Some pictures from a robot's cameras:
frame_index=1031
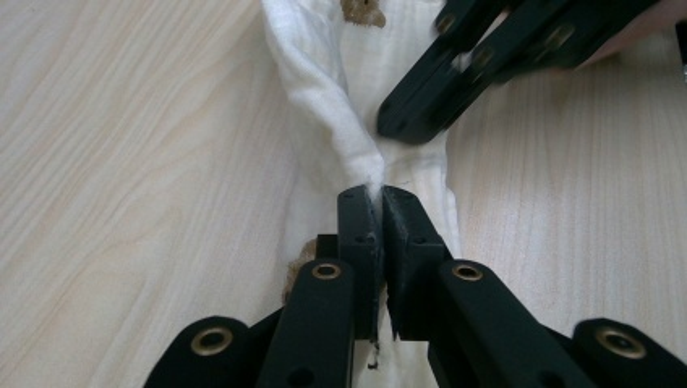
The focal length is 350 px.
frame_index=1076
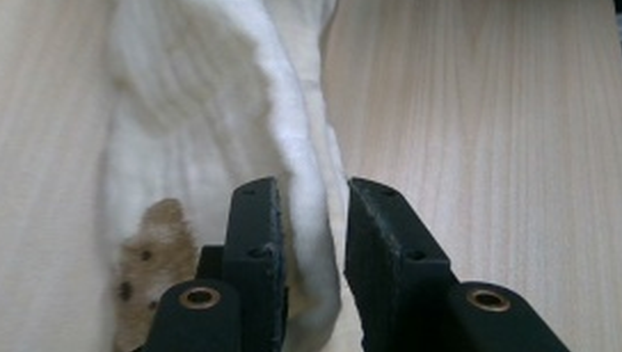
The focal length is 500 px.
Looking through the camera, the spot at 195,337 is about 6 cm away.
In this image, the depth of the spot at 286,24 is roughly 19 cm.
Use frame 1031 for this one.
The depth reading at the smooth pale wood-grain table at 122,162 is 17 cm.
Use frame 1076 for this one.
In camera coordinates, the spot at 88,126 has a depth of 15 cm.
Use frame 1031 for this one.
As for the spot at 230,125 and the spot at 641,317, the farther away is the spot at 230,125.
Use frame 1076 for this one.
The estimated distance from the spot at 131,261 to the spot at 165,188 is 2 cm.
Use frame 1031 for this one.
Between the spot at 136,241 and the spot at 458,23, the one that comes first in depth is the spot at 458,23.
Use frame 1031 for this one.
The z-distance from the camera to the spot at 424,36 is 19 cm.
